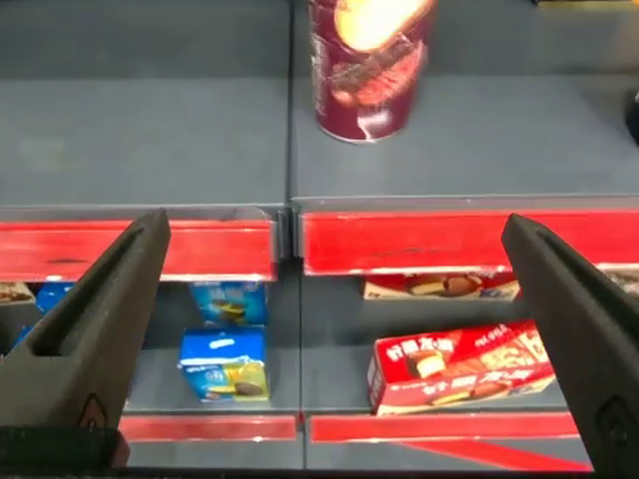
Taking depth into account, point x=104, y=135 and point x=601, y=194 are 33.6 centimetres apart.
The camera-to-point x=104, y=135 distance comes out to 30.9 centimetres.
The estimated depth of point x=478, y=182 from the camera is 28.1 centimetres.
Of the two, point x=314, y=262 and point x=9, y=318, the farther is point x=9, y=318.
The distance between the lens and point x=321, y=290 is 72.5 centimetres.
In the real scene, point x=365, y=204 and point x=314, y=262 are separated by 4.9 centimetres, point to point.
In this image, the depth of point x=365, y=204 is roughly 27.1 centimetres.
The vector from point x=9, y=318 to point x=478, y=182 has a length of 75.7 centimetres.
